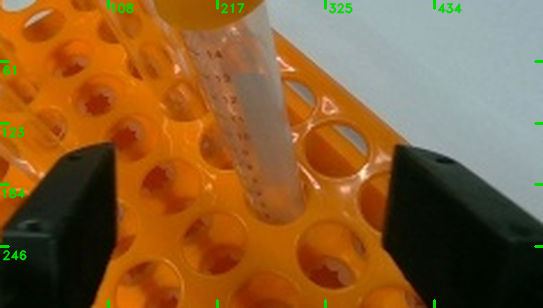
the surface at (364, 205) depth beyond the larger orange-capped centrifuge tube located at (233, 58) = 2 inches
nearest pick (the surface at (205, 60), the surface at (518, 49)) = The surface at (205, 60)
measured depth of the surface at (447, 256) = 3 inches
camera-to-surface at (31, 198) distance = 3 inches
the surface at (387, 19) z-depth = 9 inches
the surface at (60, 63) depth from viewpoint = 7 inches
